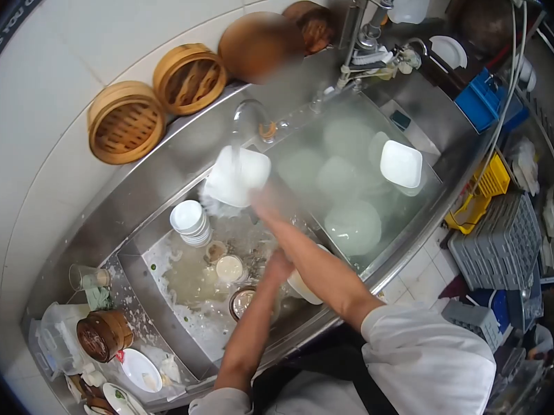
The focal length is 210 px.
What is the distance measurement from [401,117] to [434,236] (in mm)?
965

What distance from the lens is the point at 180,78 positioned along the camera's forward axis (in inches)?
12.76

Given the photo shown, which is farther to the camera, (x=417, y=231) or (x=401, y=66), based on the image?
(x=401, y=66)

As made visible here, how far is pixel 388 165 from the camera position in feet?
1.959

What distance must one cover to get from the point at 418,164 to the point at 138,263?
1.090m

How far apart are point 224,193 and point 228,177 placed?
4.1 cm

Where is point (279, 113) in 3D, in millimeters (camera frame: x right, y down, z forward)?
(5, -286, 608)

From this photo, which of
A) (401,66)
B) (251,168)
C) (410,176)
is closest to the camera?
(251,168)

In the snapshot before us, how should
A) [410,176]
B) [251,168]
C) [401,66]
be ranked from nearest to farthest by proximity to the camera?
[251,168], [410,176], [401,66]

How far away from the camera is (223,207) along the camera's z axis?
495 mm

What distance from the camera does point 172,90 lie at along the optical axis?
1.110 feet

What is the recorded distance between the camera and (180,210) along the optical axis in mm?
629

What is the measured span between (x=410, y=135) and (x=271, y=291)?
0.992 metres

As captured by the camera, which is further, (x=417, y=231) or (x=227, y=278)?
(x=227, y=278)

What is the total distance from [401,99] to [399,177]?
661 mm

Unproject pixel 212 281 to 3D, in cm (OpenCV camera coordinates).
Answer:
(-22.1, 25.3, 67.9)

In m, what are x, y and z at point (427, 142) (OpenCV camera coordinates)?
(0.809, -0.345, 0.898)

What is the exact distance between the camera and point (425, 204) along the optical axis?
564mm

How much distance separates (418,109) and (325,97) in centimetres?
63.8

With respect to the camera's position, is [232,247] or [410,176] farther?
[232,247]

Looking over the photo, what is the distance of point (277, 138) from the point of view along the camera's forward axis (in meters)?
0.627

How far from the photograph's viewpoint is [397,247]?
21.43 inches

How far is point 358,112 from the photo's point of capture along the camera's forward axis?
0.655 meters
